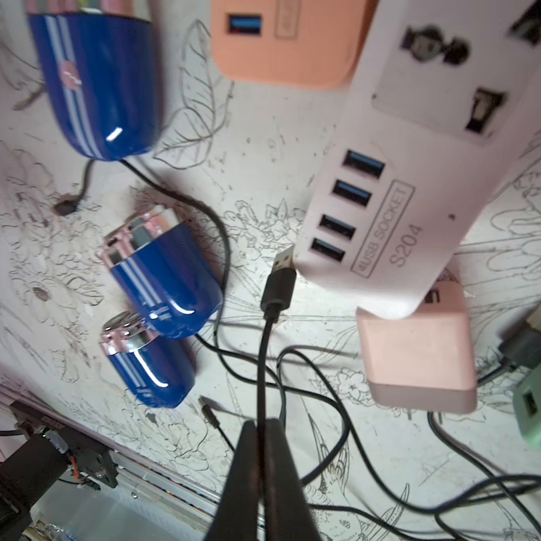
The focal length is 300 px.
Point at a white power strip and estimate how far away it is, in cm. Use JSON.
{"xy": [420, 187], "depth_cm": 9.4}
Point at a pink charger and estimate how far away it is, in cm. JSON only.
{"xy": [420, 361], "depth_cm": 12.3}
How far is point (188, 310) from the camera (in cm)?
16.6
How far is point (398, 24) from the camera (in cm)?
8.2
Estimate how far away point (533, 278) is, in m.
0.118
